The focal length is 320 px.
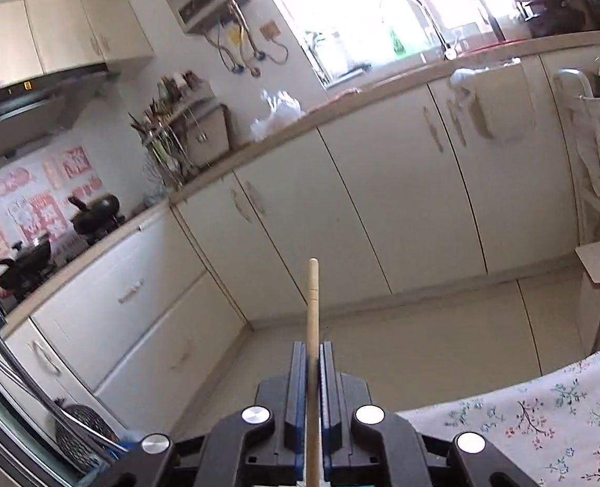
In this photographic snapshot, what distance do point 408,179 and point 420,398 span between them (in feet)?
2.139

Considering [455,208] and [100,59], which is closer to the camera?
[455,208]

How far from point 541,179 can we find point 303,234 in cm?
84.7

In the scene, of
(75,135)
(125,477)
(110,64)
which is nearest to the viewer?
(125,477)

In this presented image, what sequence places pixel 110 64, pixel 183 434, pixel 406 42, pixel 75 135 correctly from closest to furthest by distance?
pixel 183 434 < pixel 406 42 < pixel 110 64 < pixel 75 135

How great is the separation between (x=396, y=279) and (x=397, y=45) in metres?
1.049

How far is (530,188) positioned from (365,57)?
949 millimetres

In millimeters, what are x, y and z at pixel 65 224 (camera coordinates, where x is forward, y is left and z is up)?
(1340, 1216, 129)

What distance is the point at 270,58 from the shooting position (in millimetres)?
1403

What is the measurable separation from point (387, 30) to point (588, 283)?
128.8 cm

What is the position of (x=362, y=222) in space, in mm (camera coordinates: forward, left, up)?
(1075, -209, 72)

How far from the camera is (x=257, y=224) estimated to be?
1.237 m

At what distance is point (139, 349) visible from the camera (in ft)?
3.355

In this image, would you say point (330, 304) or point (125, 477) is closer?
point (125, 477)

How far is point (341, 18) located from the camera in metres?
1.235

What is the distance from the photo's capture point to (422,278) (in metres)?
1.096

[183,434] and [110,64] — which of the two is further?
[110,64]

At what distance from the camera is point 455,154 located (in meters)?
0.847

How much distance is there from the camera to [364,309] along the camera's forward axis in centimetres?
126.5

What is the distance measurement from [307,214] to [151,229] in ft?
2.109

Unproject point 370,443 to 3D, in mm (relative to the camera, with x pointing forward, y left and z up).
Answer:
(67, -17, -49)

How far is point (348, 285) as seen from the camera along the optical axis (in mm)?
1228

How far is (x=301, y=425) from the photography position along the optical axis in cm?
7.3
